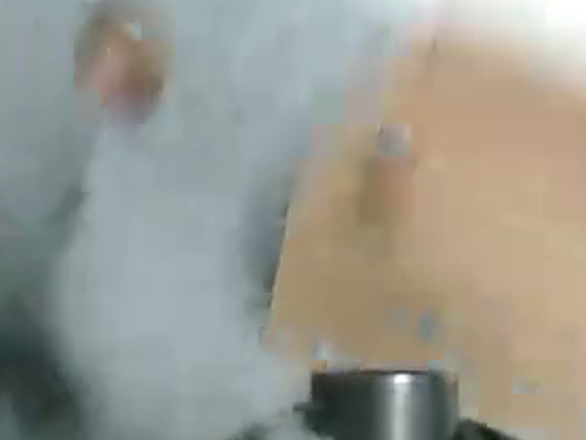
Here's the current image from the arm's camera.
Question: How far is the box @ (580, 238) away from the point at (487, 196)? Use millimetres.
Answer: 42 millimetres

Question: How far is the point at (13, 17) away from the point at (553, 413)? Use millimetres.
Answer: 287 millimetres

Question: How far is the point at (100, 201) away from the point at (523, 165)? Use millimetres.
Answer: 164 millimetres

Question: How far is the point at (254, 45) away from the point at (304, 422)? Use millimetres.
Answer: 349 millimetres

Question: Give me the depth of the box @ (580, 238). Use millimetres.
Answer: 375 millimetres

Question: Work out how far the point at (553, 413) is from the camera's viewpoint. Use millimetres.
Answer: 248 millimetres

